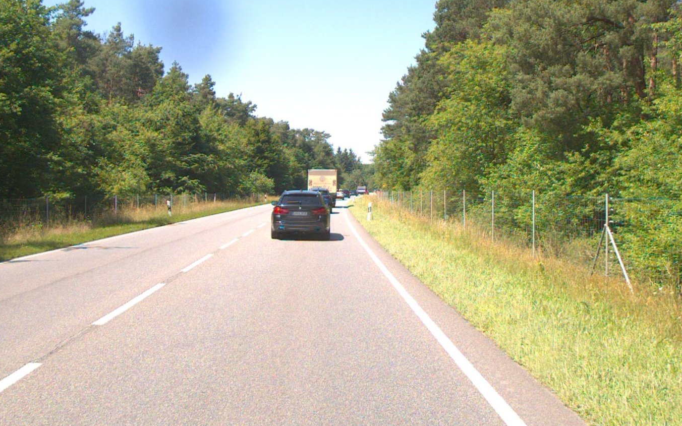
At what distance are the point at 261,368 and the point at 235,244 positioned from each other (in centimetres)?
1583

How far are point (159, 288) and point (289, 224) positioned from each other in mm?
11808

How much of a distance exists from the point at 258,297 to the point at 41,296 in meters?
3.05

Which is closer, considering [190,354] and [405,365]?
[405,365]

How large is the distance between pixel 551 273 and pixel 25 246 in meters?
12.9

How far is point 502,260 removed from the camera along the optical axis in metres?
16.4

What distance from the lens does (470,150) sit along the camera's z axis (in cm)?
3888

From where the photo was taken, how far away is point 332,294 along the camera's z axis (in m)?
12.1

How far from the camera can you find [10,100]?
29855 millimetres

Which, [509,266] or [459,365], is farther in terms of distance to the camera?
[509,266]

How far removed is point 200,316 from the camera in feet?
32.2

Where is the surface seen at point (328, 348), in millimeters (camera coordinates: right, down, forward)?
(-127, 1254, 7982)

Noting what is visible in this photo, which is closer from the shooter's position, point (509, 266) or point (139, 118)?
point (509, 266)

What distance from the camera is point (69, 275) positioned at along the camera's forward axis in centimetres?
1439

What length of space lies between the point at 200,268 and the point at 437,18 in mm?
54802

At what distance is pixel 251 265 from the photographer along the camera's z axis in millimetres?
16466

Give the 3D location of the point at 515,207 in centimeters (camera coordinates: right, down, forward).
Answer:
(664, -20, 3107)

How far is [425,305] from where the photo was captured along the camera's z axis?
1100 centimetres

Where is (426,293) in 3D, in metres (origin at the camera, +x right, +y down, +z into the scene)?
(1.27, 1.14, 12.15)

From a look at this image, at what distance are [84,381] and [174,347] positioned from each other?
1511mm

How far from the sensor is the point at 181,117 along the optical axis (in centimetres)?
7609

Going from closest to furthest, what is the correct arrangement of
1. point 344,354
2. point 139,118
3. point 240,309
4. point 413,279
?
point 344,354, point 240,309, point 413,279, point 139,118

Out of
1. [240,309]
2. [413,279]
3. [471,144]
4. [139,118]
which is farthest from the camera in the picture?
[139,118]
